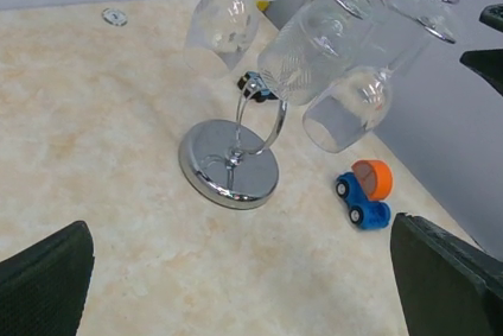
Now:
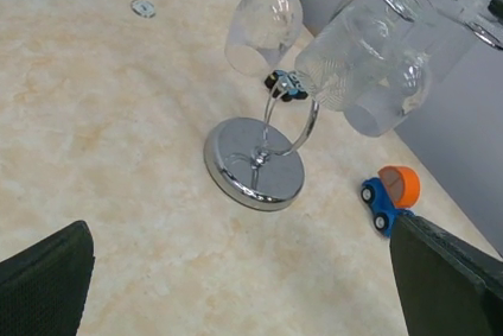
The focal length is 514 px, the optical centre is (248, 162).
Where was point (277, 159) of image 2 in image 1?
[250, 159]
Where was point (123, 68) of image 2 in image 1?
[96, 76]
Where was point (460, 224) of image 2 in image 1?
[435, 214]
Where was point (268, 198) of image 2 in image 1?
[244, 197]
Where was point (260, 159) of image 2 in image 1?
[234, 159]
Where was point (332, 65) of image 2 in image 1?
[291, 65]
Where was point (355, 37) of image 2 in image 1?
[309, 37]
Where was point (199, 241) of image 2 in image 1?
[176, 242]
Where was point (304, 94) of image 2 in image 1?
[273, 94]
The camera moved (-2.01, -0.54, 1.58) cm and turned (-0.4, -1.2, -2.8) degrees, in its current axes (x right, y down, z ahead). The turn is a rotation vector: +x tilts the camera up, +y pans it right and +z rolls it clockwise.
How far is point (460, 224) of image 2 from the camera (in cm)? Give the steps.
Same point in image 1: (435, 214)
Lens distortion: small
Without the rotation = (435, 214) rotated by (0.4, 1.2, 2.8) degrees = (444, 220)
Disparity in x = 444 − 460 = -16 px
Pixels from centre = 444 − 248 = 196 px
Depth = (focal length × move right − pixels from centre × move ahead) ÷ disparity = (514 × (-2.01) − 196 × 1.58) ÷ (-16) = (-1033.14 − 309.68) ÷ (-16) = -1342.82 ÷ (-16) = 83.9 cm
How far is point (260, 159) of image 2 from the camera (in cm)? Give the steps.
Same point in image 1: (234, 159)
Lens distortion: small
Without the rotation = (234, 159) rotated by (0.4, 1.2, 2.8) degrees = (245, 155)
Disparity in x = 245 − 260 = -15 px
Pixels from centre = 245 − 248 = -3 px
Depth = (focal length × move right − pixels from centre × move ahead) ÷ disparity = (514 × (-2.01) − (-3) × 1.58) ÷ (-15) = (-1033.14 − (-4.74)) ÷ (-15) = -1028.4 ÷ (-15) = 68.6 cm
